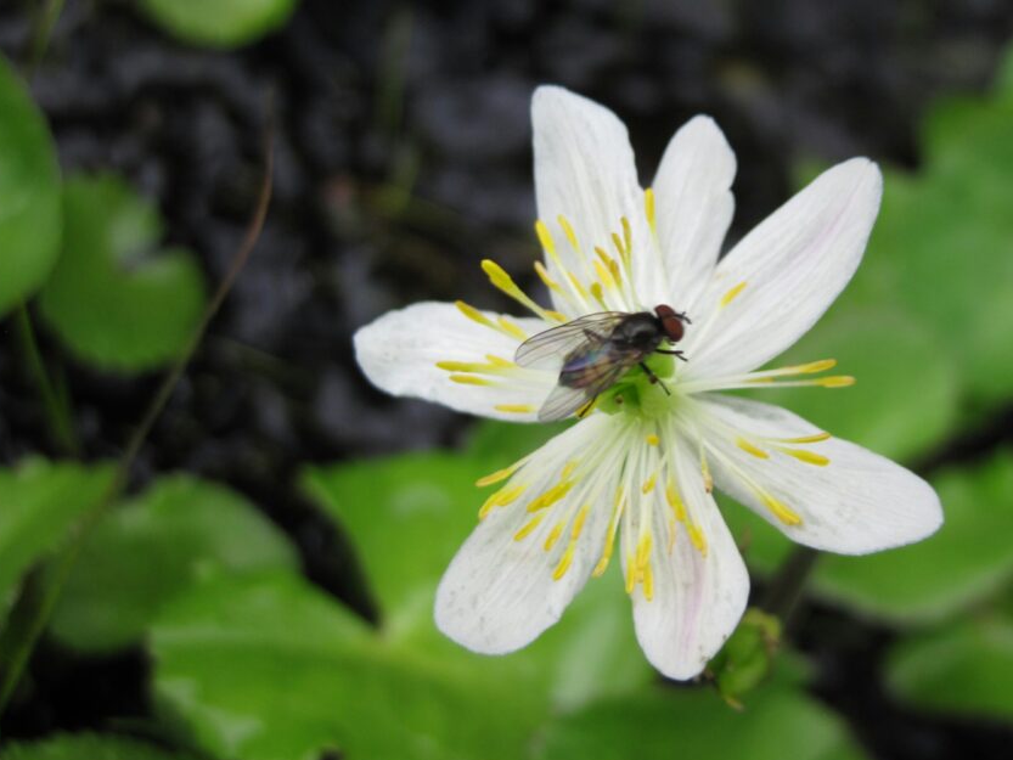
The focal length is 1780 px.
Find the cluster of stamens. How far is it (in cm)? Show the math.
Pixel: (617, 445)
Endpoints: (489, 259), (708, 551)
Size in the image = sqrt((708 - 489)^2 + (551 - 259)^2) = 365 px
Real size ≈ 1.8 cm
Distance = focal length * real size / size in the image = 1780 * 1.8 / 365 = 8.8 cm
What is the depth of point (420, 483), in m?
0.113
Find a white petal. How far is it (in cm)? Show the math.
Pixel: (690, 584)
Endpoints: (682, 679), (694, 450)
Size in the image = sqrt((694 - 682)^2 + (679 - 450)^2) = 229 px
Real size ≈ 1.1 cm
Distance = focal length * real size / size in the image = 1780 * 1.1 / 229 = 8.6 cm
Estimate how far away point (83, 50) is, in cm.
13.0
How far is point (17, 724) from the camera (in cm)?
10.6
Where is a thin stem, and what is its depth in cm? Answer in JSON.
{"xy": [135, 440], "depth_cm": 10.3}
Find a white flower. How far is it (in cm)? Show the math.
Pixel: (642, 422)
Endpoints: (647, 656), (701, 116)
Size in the image = sqrt((701 - 647)^2 + (656 - 116)^2) = 543 px
Real size ≈ 2.6 cm
Distance = focal length * real size / size in the image = 1780 * 2.6 / 543 = 8.5 cm
